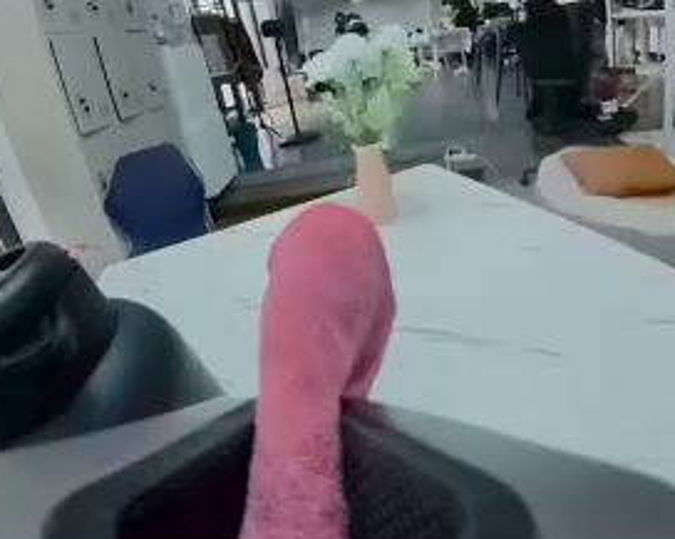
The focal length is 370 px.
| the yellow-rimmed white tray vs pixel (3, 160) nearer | no yellow-rimmed white tray in this image |
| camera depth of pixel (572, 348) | 32.6 cm |
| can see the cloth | yes |
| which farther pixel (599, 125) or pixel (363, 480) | pixel (599, 125) |
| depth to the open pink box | not visible |
